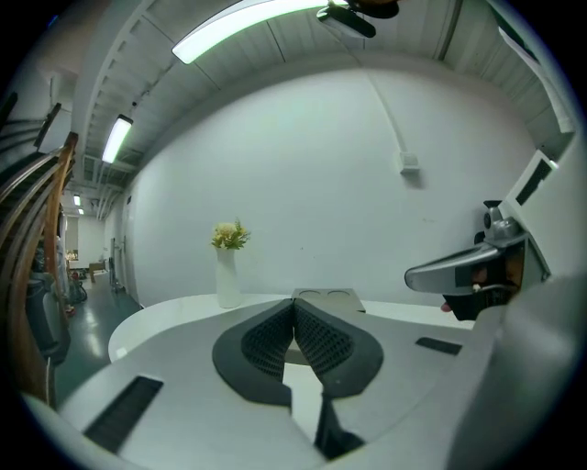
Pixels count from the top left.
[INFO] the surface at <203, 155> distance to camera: 88.8 cm.
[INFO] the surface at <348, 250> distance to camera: 56.3 cm.
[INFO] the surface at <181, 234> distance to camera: 90.9 cm.
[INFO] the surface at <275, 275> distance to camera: 65.5 cm.
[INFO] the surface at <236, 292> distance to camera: 49.2 cm.
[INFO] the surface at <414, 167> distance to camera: 45.2 cm.
